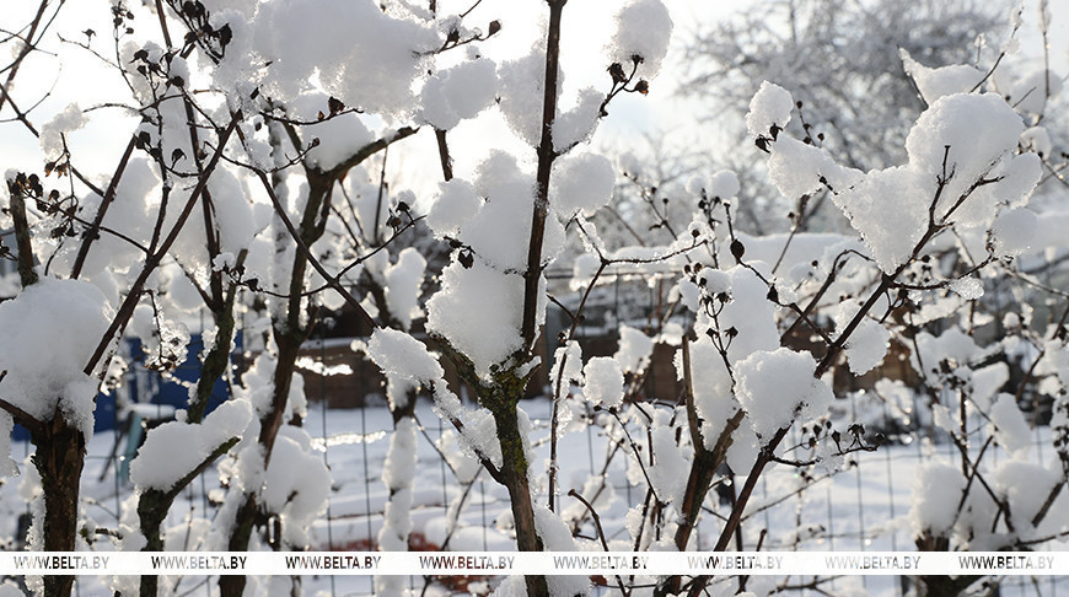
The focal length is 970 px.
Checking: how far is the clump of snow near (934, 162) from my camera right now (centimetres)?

72.5

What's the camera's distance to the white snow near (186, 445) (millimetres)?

902

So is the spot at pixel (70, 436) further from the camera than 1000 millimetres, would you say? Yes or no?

No.

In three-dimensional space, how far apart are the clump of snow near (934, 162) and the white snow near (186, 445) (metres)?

0.691

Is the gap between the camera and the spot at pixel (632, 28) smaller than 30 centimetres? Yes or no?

No.

